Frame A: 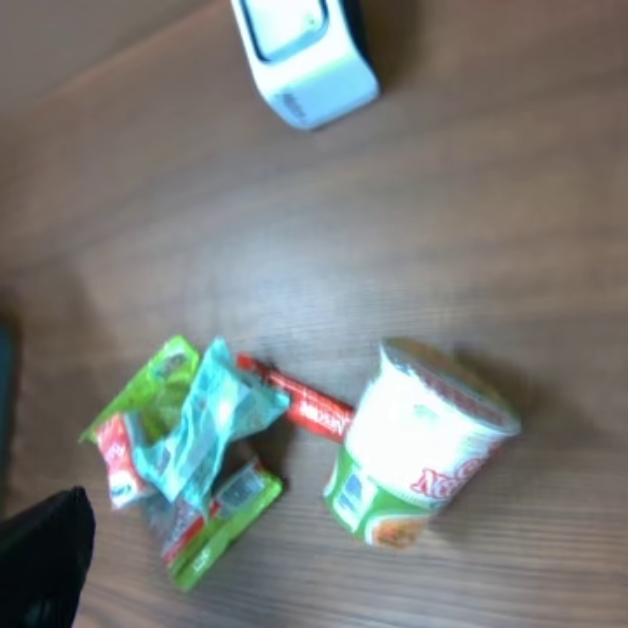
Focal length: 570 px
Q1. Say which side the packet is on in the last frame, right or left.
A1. Left.

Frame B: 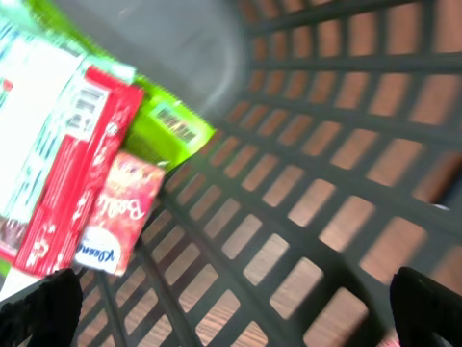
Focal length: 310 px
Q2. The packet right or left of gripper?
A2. Left.

